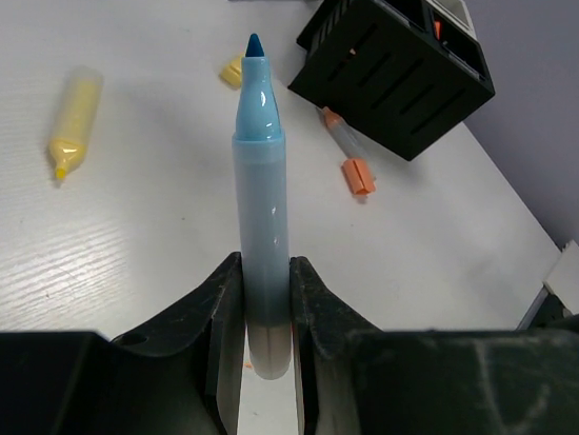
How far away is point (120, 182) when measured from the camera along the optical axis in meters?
0.291

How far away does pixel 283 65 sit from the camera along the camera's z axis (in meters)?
0.482

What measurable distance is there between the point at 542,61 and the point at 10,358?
79.2 centimetres

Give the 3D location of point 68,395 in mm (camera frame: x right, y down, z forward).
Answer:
(-17, 14, 31)

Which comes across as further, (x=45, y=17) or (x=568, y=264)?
(x=568, y=264)

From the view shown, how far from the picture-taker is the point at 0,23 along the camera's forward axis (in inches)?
11.86

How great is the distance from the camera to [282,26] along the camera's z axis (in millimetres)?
528

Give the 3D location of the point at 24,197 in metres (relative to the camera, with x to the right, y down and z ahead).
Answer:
(-0.163, -0.012, 0.250)

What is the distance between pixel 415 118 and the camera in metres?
0.476

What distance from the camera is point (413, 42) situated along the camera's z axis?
40.6cm

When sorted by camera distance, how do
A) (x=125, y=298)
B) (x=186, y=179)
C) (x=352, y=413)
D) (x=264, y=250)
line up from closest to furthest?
(x=352, y=413) → (x=264, y=250) → (x=125, y=298) → (x=186, y=179)

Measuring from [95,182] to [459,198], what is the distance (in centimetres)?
45.7

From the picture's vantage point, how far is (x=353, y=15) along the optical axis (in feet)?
1.289

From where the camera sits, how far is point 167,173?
0.318 meters

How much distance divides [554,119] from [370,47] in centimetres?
42.2

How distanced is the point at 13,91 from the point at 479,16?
27.73 inches

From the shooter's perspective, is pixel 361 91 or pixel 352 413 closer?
pixel 352 413

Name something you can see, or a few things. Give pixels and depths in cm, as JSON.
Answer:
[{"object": "yellow marker", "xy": [74, 124], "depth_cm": 28.1}, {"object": "uncapped light-blue marker pen", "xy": [261, 212], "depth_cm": 11.1}, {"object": "black slotted box", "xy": [393, 59], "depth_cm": 42.3}]
